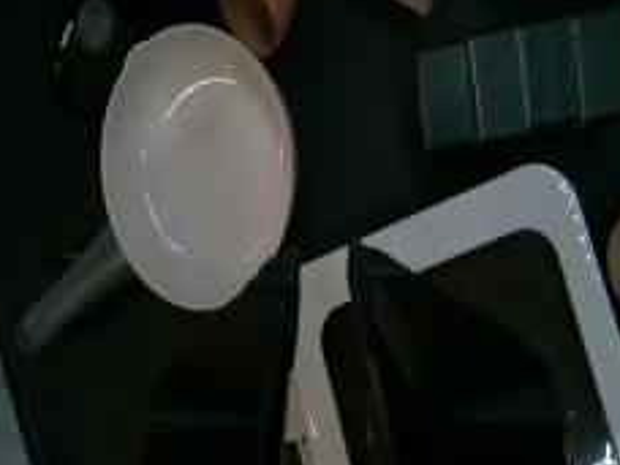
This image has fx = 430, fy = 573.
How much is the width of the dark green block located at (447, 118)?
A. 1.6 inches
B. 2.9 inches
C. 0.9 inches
C.

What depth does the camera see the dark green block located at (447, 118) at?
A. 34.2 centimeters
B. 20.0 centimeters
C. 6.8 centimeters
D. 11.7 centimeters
B.

